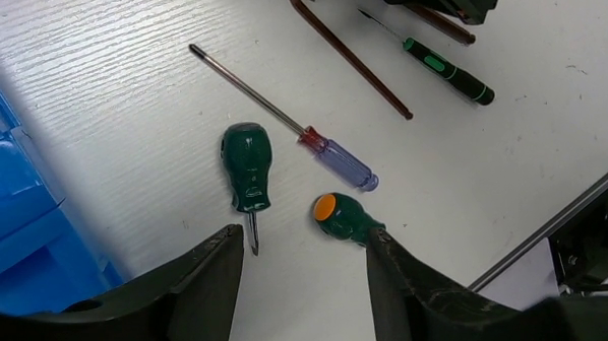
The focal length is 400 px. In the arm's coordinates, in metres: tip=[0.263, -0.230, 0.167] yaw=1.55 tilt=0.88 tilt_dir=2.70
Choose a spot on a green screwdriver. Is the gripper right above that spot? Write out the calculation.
Green screwdriver: pixel (247, 156)
Where the gripper would land: (218, 194)
Error right in the picture ≈ 0.013 m
Error up in the picture ≈ 0.027 m
Picture right, in the arm's axes = (cos(yaw), sin(yaw)) = (cos(1.55), sin(1.55)) = (0.021, 1.000)
Picture up, in the arm's axes = (-sin(yaw), cos(yaw)) = (-1.000, 0.021)
Move = error right × picture right + error up × picture up = 0.013 × (0.021, 1.000) + 0.027 × (-1.000, 0.021) = (-0.027, 0.014) m
Goal = tip + move = (0.263, -0.230) + (-0.027, 0.014) = (0.236, -0.216) m
Length of the move = √((-0.027)² + 0.014²) = 0.030 m
Lined up (within 0.02 m)? 0.030 ≥ 0.02, so no
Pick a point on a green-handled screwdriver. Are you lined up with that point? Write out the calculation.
Green-handled screwdriver: pixel (460, 79)
Where the gripper would land: (218, 194)
Error right in the picture ≈ 0.205 m
Error up in the picture ≈ 0.092 m
Picture right, in the arm's axes = (cos(yaw), sin(yaw)) = (cos(1.55), sin(1.55)) = (0.021, 1.000)
Picture up, in the arm's axes = (-sin(yaw), cos(yaw)) = (-1.000, 0.021)
Move = error right × picture right + error up × picture up = 0.205 × (0.021, 1.000) + 0.092 × (-1.000, 0.021) = (-0.088, 0.207) m
Goal = tip + move = (0.263, -0.230) + (-0.088, 0.207) = (0.175, -0.023) m
Length of the move = √((-0.088)² + 0.207²) = 0.225 m
Lined up (within 0.02 m)? 0.225 ≥ 0.02, so no
